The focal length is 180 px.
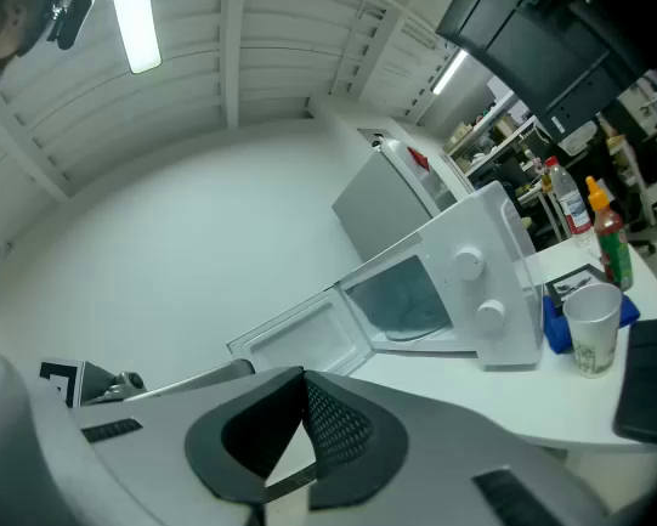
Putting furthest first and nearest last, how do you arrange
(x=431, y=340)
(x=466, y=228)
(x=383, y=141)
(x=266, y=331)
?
(x=383, y=141)
(x=266, y=331)
(x=431, y=340)
(x=466, y=228)

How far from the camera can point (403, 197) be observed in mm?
909

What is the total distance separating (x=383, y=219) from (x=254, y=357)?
0.942 metres

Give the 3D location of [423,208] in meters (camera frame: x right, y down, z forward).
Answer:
(0.467, -0.271, 0.859)

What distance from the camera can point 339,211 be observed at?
1.247m

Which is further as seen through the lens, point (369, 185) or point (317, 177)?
point (317, 177)

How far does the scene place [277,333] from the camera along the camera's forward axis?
46.5 cm

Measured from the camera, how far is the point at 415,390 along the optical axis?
29.1cm

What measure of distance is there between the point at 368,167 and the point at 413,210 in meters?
0.346

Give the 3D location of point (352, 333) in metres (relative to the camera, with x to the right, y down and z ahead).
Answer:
(0.077, 0.214, 0.537)

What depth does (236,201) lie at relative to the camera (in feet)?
3.784

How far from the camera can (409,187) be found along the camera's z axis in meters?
0.872

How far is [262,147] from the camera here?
143.9 cm

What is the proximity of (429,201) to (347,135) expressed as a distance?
50.61 inches

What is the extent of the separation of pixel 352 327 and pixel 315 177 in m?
1.316

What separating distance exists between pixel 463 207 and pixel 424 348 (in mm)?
312

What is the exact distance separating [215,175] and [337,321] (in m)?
1.369

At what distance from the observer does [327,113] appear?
5.621ft

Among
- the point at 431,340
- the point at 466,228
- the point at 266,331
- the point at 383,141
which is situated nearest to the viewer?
the point at 466,228

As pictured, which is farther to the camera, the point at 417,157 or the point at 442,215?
the point at 417,157

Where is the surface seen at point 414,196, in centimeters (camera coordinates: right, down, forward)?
(42.9, -33.2, 86.6)

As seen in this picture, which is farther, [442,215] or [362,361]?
[362,361]

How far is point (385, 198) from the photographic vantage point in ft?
3.220
